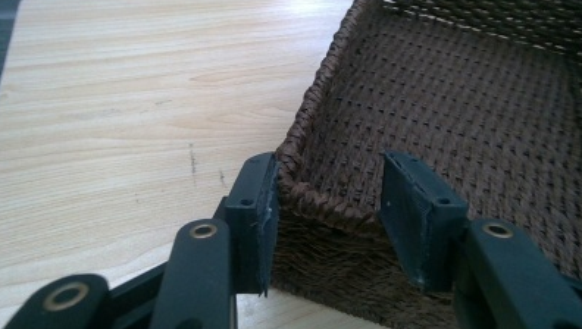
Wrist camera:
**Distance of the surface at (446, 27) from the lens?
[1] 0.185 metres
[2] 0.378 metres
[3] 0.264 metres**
2

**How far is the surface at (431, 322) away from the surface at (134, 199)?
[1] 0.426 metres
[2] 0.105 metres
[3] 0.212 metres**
3

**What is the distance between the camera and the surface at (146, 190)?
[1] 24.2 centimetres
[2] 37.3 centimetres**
1

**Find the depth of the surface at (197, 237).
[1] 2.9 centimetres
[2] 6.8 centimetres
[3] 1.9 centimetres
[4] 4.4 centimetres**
2

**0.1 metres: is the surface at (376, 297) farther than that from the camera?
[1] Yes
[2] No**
1

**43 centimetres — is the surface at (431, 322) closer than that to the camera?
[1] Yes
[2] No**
1

